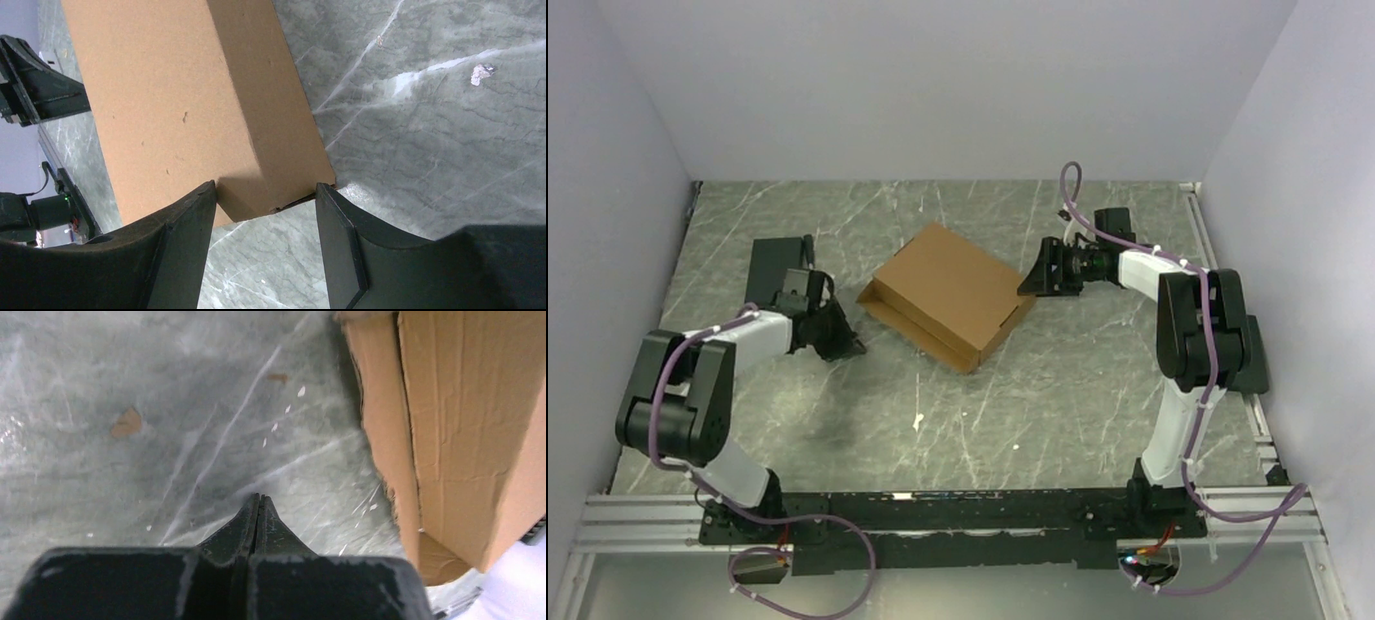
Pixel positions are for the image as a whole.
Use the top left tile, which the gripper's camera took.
The left/right gap between the gripper fingers and the box @ column 193, row 96 measures 4.0 cm left.
Moving straight along its axis, the tool tip reaches the level of the box @ column 193, row 96 after 3.9 cm.
